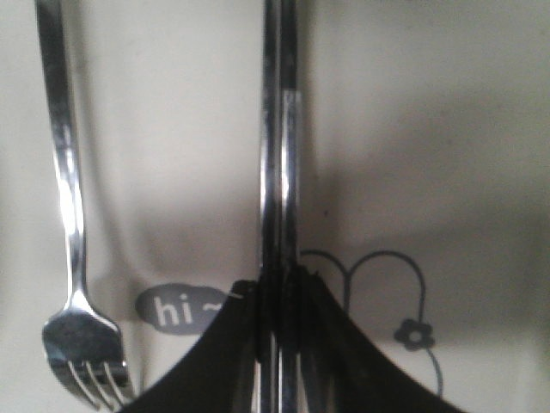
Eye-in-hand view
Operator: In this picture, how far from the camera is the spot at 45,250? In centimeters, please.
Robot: 13.1
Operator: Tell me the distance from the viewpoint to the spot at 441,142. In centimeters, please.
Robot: 11.5
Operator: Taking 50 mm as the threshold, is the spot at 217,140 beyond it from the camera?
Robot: Yes.
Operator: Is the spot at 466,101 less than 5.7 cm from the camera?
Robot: No.
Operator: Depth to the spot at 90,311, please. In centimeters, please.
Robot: 12.1
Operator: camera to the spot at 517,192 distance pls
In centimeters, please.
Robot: 11.7
